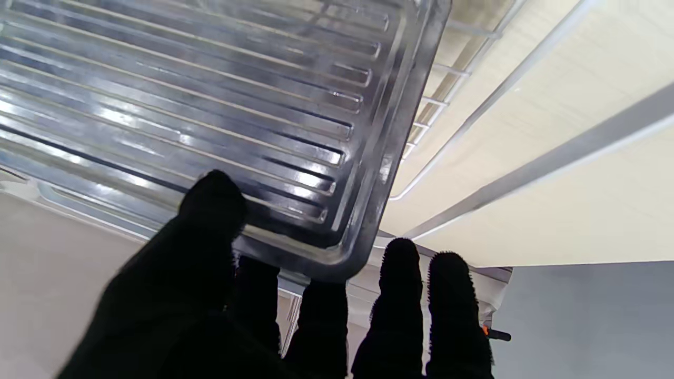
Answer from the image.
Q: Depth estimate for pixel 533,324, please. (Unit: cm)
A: About 61.8 centimeters from the camera.
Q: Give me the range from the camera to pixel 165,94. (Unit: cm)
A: The depth is 12.2 centimeters.
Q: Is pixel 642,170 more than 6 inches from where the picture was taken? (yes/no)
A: Yes
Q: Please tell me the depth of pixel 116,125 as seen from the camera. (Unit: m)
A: Its depth is about 0.122 meters.
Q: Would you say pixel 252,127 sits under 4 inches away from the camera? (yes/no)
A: No
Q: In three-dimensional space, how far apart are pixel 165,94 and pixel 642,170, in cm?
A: The distance is about 32.9 centimeters.
